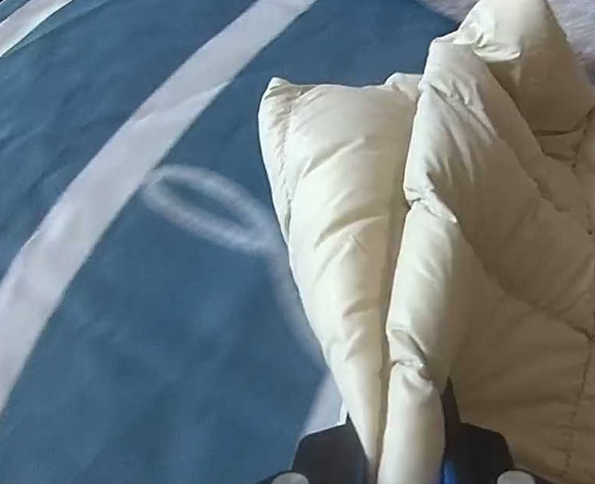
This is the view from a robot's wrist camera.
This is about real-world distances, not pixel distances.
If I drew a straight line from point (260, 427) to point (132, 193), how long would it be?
Estimated: 102 mm.

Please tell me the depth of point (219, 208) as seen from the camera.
Its depth is about 178 mm.

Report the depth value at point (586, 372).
Estimated at 127 mm.

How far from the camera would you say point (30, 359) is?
143 mm or so.

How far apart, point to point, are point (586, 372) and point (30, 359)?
~186 mm

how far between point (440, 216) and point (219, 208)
approx 92 mm

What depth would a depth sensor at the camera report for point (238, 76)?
Approximately 220 mm.

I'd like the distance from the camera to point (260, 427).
I'd say 135 mm.

